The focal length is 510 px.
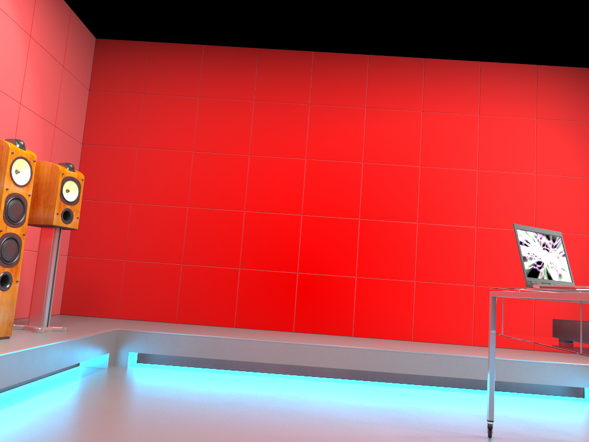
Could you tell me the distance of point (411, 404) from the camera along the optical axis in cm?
298

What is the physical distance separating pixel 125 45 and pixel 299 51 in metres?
1.60

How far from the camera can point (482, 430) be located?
2498 mm

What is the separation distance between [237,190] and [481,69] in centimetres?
243

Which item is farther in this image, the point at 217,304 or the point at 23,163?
the point at 217,304

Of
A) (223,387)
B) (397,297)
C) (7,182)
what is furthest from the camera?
(397,297)

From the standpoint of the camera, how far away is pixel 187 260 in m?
4.39

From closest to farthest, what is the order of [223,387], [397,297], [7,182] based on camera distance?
[7,182] → [223,387] → [397,297]

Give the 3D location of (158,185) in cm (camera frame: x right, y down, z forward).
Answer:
(-120, -31, 448)

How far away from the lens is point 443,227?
14.4 ft

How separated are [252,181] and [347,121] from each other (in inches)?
38.9

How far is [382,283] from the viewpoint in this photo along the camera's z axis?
4334 millimetres

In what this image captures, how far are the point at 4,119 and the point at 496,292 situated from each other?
321cm

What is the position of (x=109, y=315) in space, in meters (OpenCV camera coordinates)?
(-1.58, 0.81, 4.34)

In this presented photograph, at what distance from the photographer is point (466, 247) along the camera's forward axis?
4.36m

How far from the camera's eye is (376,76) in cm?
457

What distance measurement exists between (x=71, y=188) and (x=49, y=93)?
1.13m

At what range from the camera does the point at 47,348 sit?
258cm

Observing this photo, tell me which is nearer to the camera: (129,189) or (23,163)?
(23,163)

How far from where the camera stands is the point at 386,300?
4.32 metres

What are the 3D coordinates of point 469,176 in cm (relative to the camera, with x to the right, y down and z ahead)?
(152, -39, 444)

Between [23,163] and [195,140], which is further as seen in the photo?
[195,140]

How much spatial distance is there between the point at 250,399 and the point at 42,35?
3.02 meters
